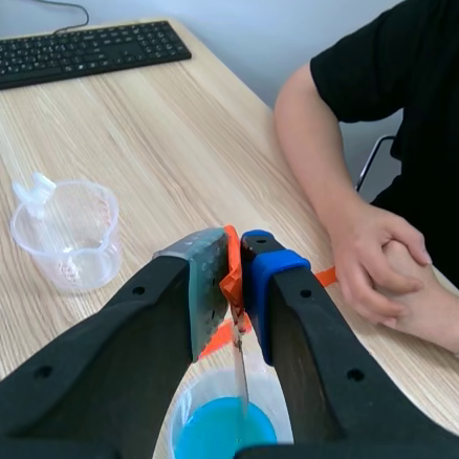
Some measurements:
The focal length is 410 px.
depth of the blue liquid
No need to be exact.
about 14 inches
What gripper opening do I need for the cup near [64, 221]? No need to be exact.
about 4 inches
how far apart the cup near [64, 221] and the blue liquid near [216, 432]
No need to be exact.
about 10 inches
From where this photo was taken, how far away is the cup near [64, 221]? No need to be exact.
about 17 inches
